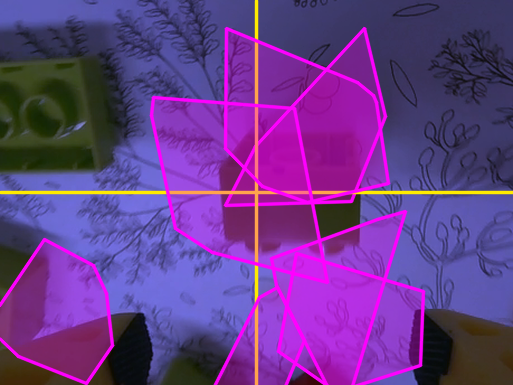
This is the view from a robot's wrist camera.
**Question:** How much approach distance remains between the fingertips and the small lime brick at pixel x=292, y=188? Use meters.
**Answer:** 0.016 metres

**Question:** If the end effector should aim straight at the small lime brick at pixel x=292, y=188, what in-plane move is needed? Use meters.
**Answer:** right 0.003 metres, up 0.026 metres

